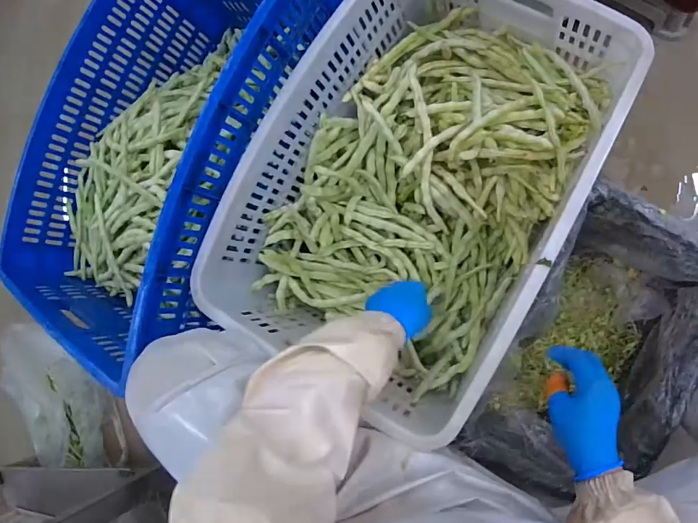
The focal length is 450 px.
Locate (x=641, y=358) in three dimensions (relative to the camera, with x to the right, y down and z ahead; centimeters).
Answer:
(44.2, 15.1, 56.5)

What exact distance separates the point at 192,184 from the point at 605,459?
524 mm

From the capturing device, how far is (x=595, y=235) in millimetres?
579

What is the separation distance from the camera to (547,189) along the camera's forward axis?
1.768 feet

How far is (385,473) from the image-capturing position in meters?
0.430

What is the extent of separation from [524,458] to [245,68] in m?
0.611

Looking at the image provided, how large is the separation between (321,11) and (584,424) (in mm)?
606

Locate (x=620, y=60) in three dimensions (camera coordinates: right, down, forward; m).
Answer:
(0.334, -0.277, 0.462)

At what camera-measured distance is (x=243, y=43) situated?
46.1 cm

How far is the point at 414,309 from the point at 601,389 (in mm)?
263

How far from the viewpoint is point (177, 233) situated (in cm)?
50.6

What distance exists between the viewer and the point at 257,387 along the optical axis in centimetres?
38.7

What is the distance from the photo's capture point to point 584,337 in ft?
2.006

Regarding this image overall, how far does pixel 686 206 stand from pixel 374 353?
0.598m

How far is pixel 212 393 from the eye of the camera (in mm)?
412

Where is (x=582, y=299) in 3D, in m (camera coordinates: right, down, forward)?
(0.372, 0.060, 0.642)

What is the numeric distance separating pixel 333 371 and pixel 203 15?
2.697ft

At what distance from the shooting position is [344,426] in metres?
0.381
